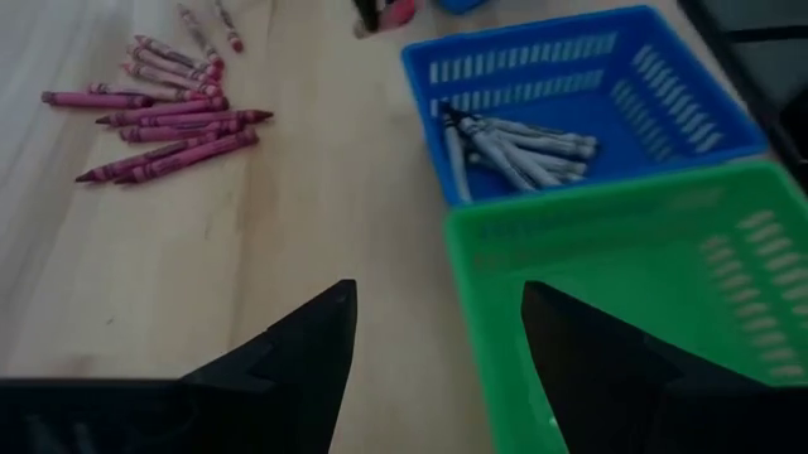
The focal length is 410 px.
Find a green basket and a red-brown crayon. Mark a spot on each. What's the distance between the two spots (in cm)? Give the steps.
Green basket: at (674, 247), depth ~ 21.8 cm
Red-brown crayon: at (229, 144), depth ~ 26.4 cm
Gap across the image ~ 26.7 cm
Depth gap = 26.4 - 21.8 = 4.6 cm
Straight-line distance = sqrt(gap across the image**2 + depth gap**2) = sqrt(26.7**2 + 4.6**2) = 27.1 cm
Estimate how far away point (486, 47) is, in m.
0.24
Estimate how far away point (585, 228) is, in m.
0.19
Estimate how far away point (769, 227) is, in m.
0.18
